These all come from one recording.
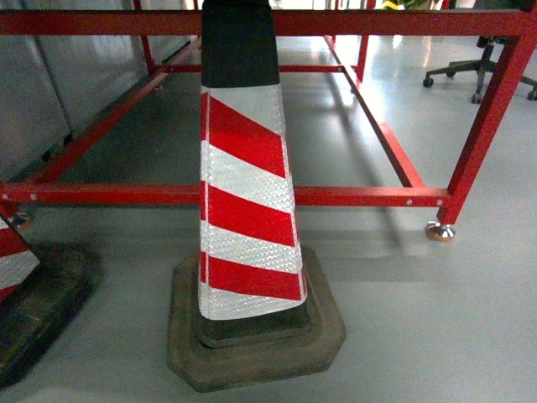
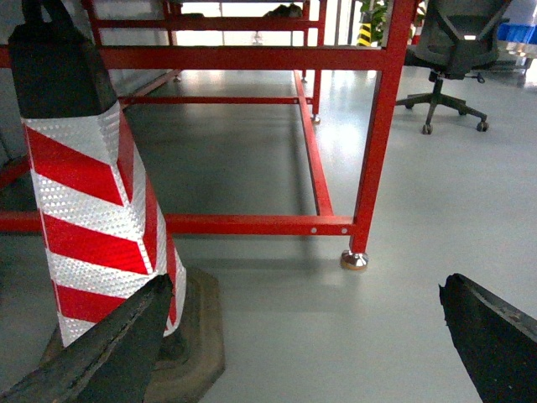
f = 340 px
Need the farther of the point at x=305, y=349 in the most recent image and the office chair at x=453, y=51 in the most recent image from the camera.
the office chair at x=453, y=51 in the most recent image
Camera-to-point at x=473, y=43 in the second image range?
approx. 1.70 m
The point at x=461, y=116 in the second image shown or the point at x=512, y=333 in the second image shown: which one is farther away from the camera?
the point at x=461, y=116 in the second image shown
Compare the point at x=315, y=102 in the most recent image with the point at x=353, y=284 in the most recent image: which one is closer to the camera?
the point at x=353, y=284 in the most recent image
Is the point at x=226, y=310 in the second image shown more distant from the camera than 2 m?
no
